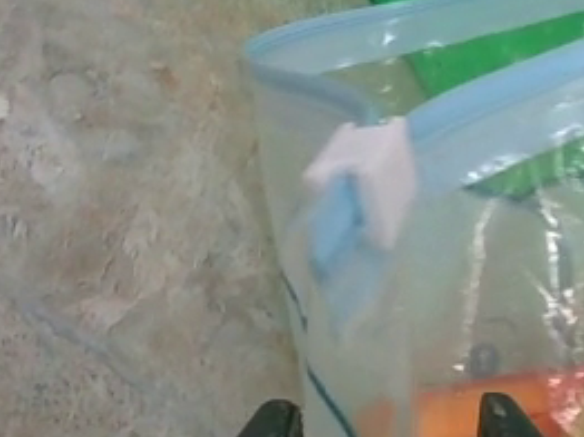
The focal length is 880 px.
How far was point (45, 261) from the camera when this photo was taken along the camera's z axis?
8.85 inches

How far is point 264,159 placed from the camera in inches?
10.66

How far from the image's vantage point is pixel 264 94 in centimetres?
28.1

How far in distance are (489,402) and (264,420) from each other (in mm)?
23

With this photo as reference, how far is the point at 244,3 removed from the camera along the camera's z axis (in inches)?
12.42

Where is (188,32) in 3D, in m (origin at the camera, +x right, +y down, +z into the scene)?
(-0.035, -0.063, 0.293)

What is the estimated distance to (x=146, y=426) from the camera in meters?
0.214

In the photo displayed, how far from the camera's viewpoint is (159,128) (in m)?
0.265

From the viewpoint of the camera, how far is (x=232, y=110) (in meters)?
0.284

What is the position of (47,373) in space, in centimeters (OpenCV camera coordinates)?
(-5.5, 3.5, 21.0)

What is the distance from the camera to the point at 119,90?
0.266 meters

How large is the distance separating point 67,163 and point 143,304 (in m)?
0.045

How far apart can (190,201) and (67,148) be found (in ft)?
0.121

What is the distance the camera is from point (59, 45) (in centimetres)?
26.4

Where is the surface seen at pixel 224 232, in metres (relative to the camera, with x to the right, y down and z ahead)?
(-0.019, 0.004, 0.255)
